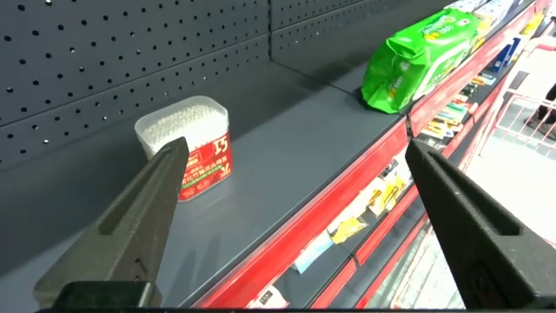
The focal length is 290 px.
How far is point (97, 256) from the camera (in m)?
0.073
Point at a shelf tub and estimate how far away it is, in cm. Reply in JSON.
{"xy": [208, 160], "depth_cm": 31.1}
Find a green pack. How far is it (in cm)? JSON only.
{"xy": [417, 56], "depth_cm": 37.6}
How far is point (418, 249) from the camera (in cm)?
122.4
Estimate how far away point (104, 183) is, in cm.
35.1
